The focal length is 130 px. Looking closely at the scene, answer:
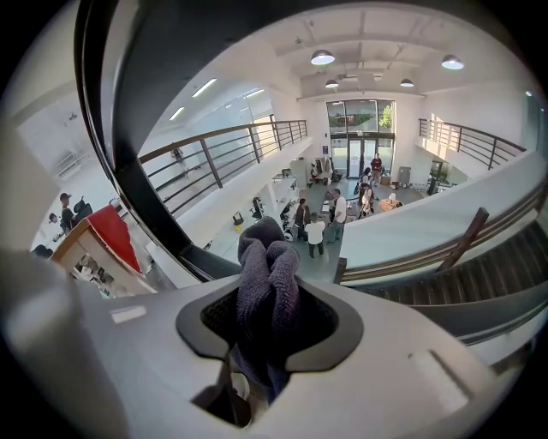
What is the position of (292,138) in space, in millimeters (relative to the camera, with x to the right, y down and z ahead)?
(711, -2907, 4371)

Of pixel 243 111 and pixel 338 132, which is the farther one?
pixel 338 132

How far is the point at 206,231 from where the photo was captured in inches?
62.03

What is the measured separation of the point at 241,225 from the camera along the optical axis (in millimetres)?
5927

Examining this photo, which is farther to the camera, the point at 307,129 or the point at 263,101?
the point at 307,129

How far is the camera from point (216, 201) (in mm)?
1746

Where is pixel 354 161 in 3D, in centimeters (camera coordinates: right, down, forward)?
(442.6, -296.5, 601.7)

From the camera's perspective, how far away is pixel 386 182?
17.988ft

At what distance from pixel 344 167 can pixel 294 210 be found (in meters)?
4.372

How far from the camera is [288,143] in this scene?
436.0 cm

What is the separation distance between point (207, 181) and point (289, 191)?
3096mm

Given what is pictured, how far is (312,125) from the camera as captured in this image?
5.680 metres

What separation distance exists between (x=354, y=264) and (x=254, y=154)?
299.1cm

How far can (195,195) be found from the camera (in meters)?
1.602

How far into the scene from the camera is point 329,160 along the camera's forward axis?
6282 mm

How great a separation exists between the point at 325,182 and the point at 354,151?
2274 mm

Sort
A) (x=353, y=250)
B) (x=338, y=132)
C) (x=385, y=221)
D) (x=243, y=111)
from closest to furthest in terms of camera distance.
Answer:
(x=385, y=221)
(x=353, y=250)
(x=243, y=111)
(x=338, y=132)
